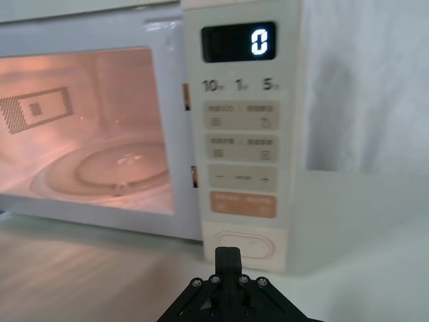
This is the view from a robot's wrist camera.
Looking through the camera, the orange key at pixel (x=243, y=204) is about 9 inches away.
